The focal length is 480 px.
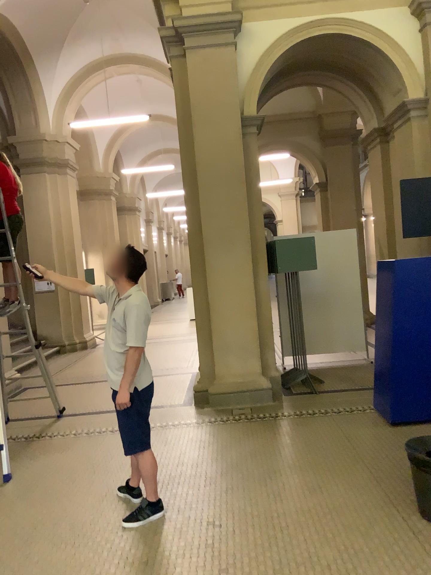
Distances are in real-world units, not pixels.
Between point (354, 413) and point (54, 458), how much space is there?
9.13 feet

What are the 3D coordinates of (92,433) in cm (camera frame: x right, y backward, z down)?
(-121, -466, 144)

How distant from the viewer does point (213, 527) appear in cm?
281

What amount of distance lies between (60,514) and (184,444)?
4.17 feet

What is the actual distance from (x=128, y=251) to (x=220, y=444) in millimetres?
2027

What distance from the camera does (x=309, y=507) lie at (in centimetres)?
294

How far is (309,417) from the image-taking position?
180 inches

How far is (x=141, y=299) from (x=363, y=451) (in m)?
2.16

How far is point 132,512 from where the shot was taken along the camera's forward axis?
2.96 m

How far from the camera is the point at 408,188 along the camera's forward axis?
4328 millimetres

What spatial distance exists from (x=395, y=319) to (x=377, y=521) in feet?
6.28

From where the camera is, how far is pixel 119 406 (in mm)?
2820

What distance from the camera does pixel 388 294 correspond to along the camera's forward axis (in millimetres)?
4273

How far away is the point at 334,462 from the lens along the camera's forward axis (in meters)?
3.55

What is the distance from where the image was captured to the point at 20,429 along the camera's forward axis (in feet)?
15.5

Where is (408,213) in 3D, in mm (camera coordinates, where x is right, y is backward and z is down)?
(1735, -4320, -654)

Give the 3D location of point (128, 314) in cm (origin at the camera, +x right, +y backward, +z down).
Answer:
(-52, -282, 17)
